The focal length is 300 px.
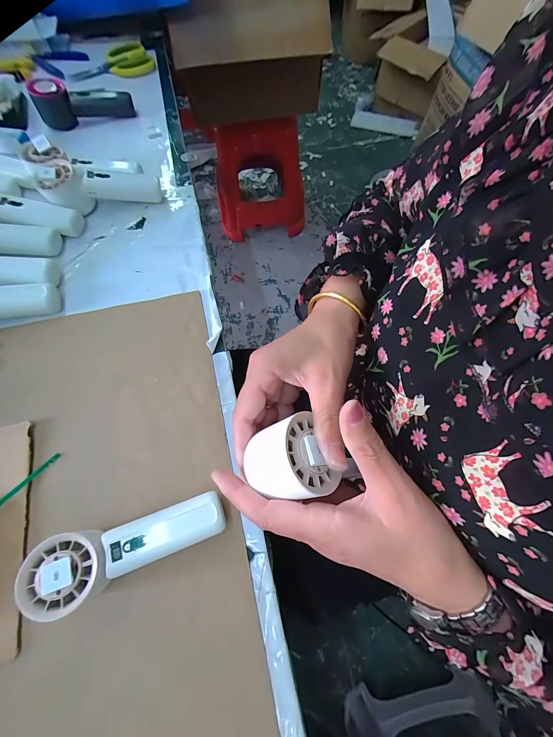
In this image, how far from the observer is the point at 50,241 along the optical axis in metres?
0.414

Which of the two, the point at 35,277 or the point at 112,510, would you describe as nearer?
the point at 112,510

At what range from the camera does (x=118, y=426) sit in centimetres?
33.5

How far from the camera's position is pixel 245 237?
137.9 centimetres

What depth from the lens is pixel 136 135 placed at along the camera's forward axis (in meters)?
0.551

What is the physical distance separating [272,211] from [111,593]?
4.461ft

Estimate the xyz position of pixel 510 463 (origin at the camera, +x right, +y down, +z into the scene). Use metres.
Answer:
(0.126, 0.051, 0.157)

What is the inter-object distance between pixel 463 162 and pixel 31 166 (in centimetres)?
55.2

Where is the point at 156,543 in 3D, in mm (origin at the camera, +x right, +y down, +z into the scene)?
(-105, 153, 264)

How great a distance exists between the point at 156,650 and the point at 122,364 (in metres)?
0.281

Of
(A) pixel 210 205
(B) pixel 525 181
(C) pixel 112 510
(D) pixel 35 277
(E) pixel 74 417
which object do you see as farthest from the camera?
(A) pixel 210 205

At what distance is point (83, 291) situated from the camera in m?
0.409

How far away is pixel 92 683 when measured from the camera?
0.841ft

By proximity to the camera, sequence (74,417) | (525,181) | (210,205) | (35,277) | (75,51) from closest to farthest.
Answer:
(525,181)
(74,417)
(35,277)
(75,51)
(210,205)

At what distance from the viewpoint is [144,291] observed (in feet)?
1.332

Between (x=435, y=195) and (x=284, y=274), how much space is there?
1132 mm

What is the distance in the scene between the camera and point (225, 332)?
122.3 cm

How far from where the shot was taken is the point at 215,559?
289 mm

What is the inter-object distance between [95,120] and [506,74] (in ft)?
2.171

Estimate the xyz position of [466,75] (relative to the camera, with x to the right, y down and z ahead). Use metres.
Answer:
(0.754, -1.164, 1.134)

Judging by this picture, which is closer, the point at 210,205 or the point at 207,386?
the point at 207,386

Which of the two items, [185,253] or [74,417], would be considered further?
[185,253]

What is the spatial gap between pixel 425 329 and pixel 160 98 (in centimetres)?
71.0
